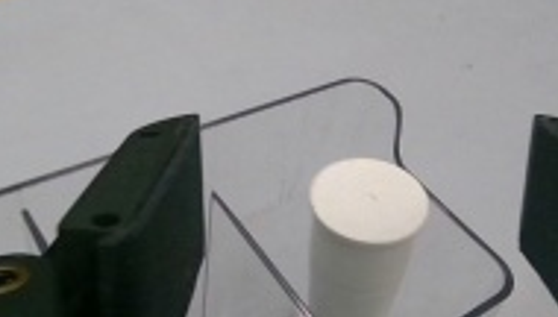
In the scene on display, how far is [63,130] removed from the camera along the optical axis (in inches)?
10.91

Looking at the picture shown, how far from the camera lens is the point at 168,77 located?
312 millimetres

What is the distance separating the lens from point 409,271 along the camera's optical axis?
154mm

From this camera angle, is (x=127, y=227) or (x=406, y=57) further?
(x=406, y=57)

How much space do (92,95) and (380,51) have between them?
6.15 inches

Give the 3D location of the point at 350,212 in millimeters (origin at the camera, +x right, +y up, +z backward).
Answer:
(17, -13, -147)

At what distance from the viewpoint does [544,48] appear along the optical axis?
0.381 meters

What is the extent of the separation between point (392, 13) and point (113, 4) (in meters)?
0.162

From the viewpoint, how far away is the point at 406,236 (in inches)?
5.72

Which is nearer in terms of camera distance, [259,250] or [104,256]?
[104,256]

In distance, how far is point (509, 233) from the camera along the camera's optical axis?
26.7 cm

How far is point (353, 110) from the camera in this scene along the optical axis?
0.158 metres

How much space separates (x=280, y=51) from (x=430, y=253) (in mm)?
210

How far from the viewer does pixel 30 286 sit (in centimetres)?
7.0

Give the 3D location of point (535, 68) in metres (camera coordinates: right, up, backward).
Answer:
(0.151, 0.053, -0.364)

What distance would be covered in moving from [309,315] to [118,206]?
0.234 ft

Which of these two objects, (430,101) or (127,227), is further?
(430,101)

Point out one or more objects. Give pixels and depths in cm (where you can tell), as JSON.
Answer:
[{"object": "clear divided holder", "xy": [436, 315]}, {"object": "white cylinder", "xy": [365, 248], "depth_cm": 14.2}]
